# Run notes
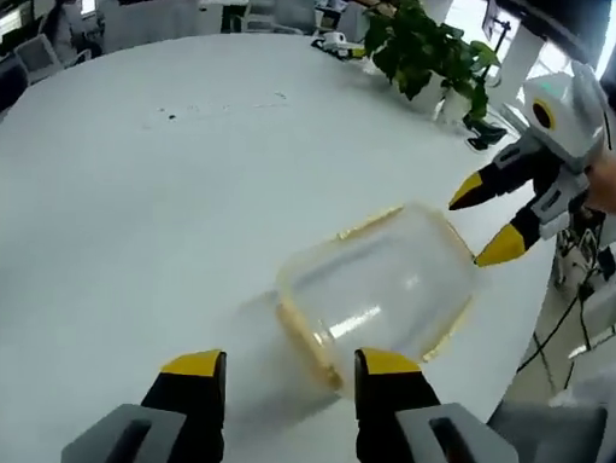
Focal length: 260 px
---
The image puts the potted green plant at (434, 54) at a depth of 426 mm.
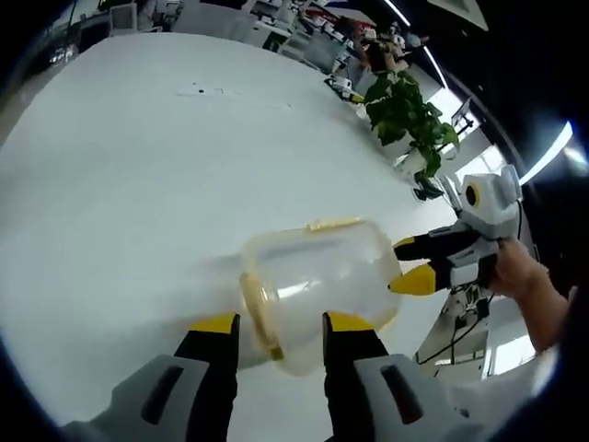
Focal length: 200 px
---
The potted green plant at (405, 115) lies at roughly 436 mm from the camera.
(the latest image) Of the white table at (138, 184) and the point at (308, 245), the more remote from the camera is the point at (308, 245).
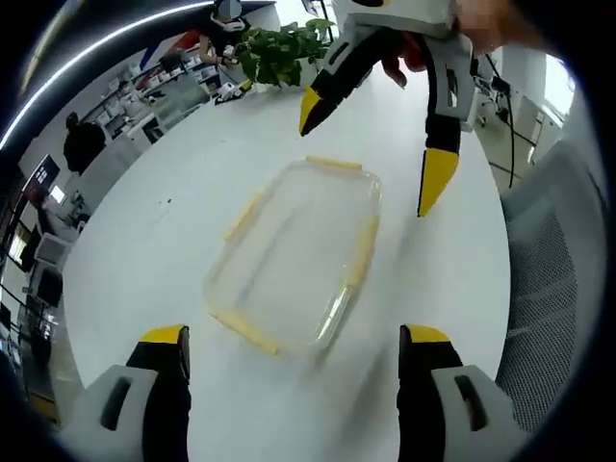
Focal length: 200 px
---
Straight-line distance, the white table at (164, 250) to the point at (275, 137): 316 mm.
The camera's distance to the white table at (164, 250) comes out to 281 mm.
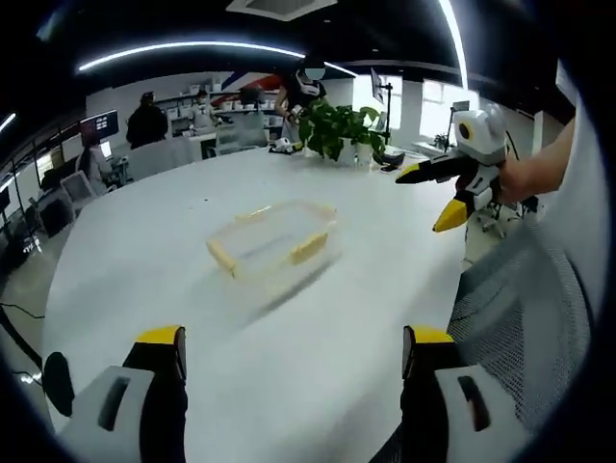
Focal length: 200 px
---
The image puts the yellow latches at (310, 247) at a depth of 242 mm.
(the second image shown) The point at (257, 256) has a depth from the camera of 200 mm.
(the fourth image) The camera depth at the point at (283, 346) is 195 mm.
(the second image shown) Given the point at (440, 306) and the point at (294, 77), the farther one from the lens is the point at (294, 77).
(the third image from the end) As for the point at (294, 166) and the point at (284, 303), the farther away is the point at (294, 166).
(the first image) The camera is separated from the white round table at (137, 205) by 231 mm.
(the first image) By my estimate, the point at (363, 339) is 213 mm from the camera.
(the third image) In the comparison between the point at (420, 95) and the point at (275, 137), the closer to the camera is the point at (275, 137).
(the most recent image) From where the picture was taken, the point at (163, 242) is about 344 mm away.
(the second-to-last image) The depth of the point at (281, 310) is 197 mm.
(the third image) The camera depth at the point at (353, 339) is 167 mm.
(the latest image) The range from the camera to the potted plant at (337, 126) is 704 mm.
